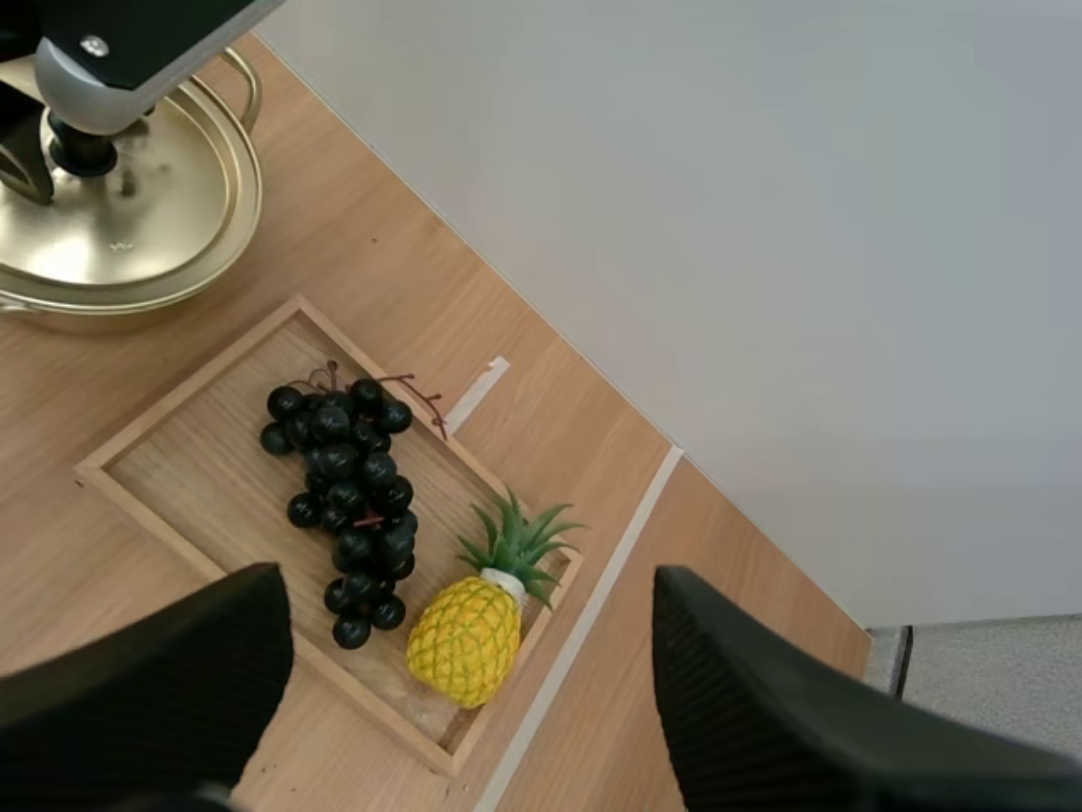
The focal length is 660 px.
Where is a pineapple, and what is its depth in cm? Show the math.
Location: (464, 641)
Opposite edges: (444, 693), (529, 522)
Span in the image = √((529 - 444)² + (693 - 522)²) = 191 px
True span ≈ 10.9 cm
Distance from the camera = focal length × true span / span in the image = 660 × 10.9 / 191 = 37.7 cm
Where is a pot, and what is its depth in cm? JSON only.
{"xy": [132, 241], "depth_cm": 33.0}
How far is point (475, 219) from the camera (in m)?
0.502
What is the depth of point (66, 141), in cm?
30.5
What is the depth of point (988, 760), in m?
0.055
